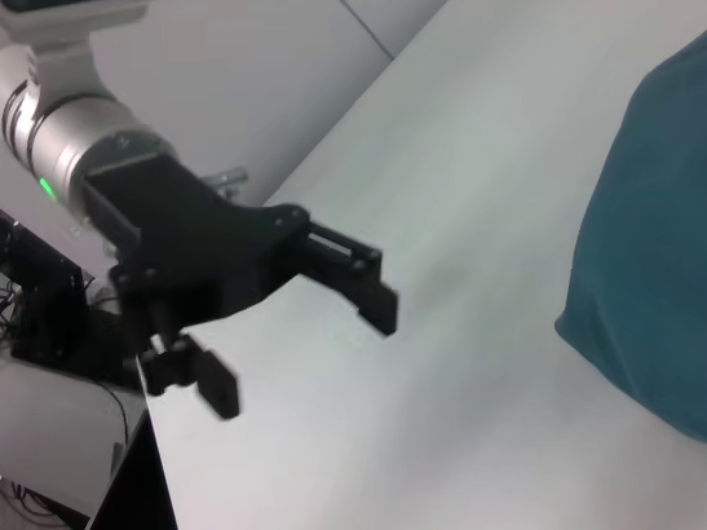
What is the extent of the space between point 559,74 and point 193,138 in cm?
41.6

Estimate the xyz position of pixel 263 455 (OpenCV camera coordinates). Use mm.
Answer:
(-60, 126, 524)

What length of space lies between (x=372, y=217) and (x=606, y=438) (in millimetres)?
333

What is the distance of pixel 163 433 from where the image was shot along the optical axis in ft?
2.146

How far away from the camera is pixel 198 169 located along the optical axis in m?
0.847

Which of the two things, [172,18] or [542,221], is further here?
[172,18]

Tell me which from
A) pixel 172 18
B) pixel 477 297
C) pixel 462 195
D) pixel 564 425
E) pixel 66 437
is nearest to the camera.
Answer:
pixel 564 425

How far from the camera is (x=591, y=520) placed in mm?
318

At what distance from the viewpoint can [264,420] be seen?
1.812 ft

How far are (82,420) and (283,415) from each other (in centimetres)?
135.6

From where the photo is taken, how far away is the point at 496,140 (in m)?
0.571

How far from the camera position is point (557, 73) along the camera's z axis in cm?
57.1

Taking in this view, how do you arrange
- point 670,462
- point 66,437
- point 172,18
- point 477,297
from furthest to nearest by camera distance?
point 66,437, point 172,18, point 477,297, point 670,462

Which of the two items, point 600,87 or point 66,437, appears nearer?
point 600,87

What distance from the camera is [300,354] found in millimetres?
576

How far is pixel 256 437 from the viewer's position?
1.787 ft

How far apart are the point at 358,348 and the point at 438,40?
391 mm

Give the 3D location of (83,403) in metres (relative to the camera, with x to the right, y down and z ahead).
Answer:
(-0.586, 0.302, 1.741)

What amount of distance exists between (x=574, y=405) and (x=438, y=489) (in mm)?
81

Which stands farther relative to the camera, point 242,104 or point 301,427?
point 242,104

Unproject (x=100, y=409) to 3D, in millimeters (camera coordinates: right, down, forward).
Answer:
(-555, 316, 1757)

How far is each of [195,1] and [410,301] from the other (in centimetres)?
43.6

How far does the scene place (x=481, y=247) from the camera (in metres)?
0.496
